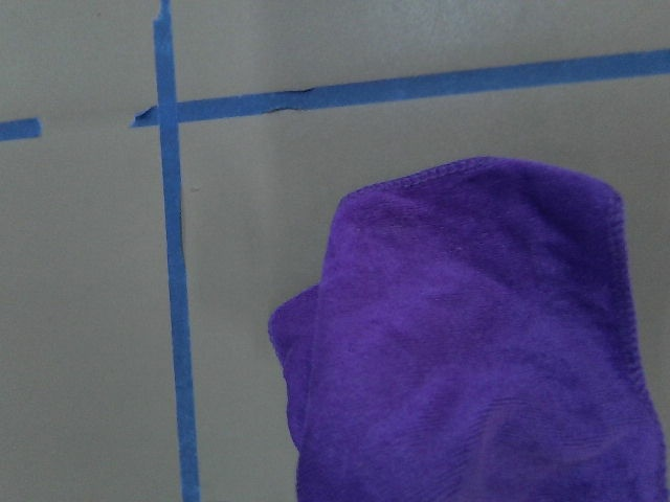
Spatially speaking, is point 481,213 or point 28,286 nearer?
point 481,213

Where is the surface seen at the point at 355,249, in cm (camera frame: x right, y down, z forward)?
(0.8, 0.0, 19.6)

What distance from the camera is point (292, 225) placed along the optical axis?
226 mm

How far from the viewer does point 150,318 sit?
24.2cm

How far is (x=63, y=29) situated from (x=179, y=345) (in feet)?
0.56

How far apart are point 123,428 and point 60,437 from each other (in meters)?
0.04

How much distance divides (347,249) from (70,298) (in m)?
0.15

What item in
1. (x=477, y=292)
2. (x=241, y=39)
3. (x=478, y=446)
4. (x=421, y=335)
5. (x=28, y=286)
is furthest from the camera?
(x=28, y=286)

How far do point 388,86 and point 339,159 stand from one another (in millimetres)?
39

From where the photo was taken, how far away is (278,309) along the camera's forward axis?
0.22 metres

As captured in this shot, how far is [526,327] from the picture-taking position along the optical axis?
19.9cm

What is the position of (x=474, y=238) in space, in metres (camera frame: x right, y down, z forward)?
(0.059, -0.005, 0.208)

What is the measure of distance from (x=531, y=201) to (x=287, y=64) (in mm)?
124

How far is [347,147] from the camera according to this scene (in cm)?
22.0

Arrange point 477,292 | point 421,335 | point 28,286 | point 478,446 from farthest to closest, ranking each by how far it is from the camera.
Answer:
point 28,286, point 477,292, point 421,335, point 478,446

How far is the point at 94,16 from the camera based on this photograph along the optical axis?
0.24 meters

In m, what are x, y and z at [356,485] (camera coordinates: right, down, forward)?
(0.006, 0.068, 0.138)

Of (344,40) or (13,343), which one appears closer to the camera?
(344,40)

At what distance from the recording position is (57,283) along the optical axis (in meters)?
0.25

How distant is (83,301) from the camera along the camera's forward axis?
0.817 ft

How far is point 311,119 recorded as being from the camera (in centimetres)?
22.2

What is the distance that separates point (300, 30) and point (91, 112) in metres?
0.11
